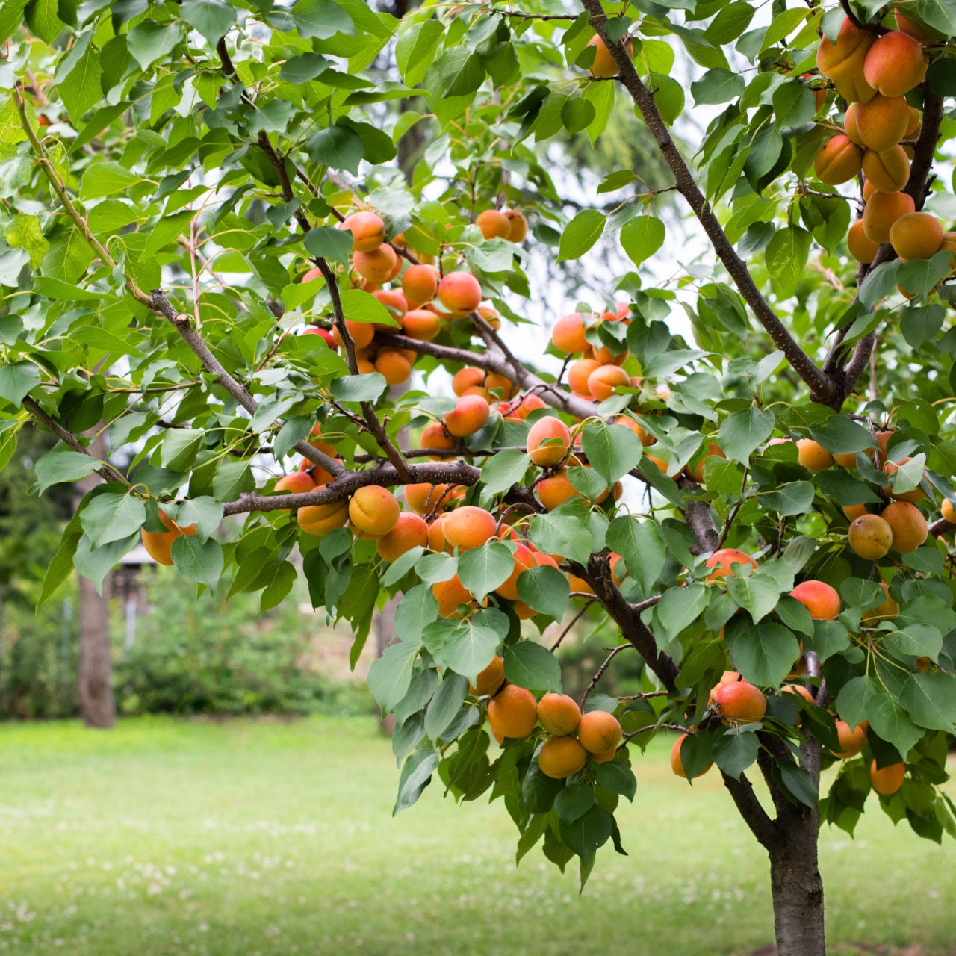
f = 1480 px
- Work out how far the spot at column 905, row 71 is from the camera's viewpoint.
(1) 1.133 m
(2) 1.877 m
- (1)
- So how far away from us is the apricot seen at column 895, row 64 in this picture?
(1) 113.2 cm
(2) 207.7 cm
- (1)
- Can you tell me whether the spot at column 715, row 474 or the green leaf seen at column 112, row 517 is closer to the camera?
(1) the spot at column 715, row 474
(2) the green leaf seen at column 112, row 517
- (2)
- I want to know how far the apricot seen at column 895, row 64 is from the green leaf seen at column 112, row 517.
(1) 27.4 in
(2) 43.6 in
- (1)
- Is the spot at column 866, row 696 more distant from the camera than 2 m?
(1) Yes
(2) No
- (2)
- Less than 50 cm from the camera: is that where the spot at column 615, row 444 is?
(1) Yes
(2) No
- (2)
